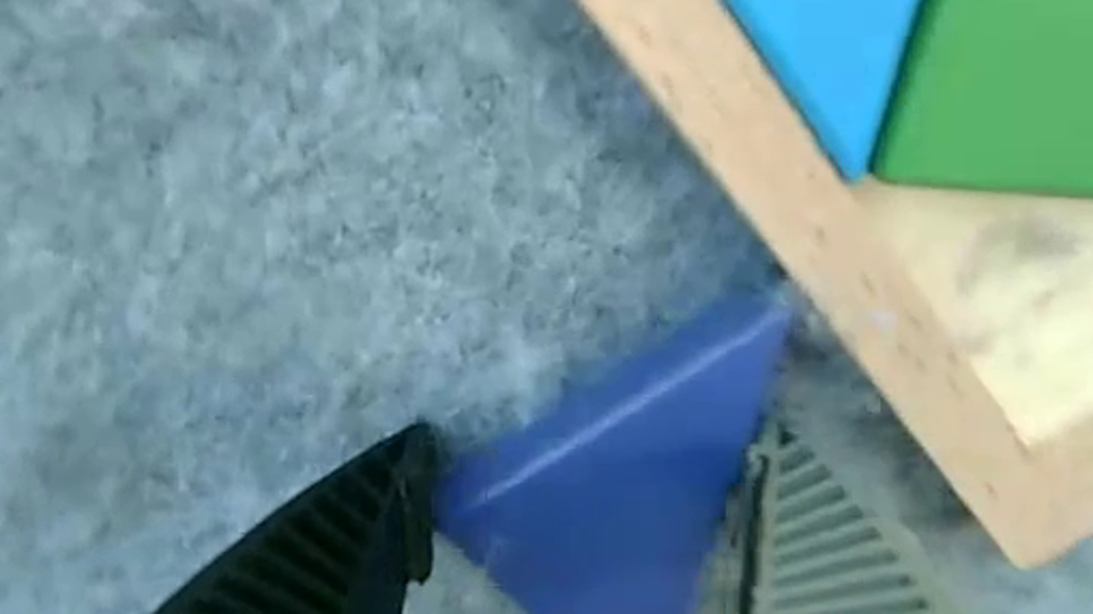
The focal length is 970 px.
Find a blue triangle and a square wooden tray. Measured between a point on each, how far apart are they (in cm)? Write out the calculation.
Blue triangle: pixel (587, 509), depth ≈ 11.4 cm
Square wooden tray: pixel (1008, 320), depth ≈ 11.2 cm
Difference across the image ≈ 5.3 cm
Depth difference = 11.4 - 11.2 = 0.2 cm
Straight-line distance = √(difference across the image² + depth difference²) = √(5.3² + 0.2²) = 5.3 cm
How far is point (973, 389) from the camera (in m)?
0.108
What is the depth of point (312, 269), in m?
0.105
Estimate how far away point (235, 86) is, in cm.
9.4
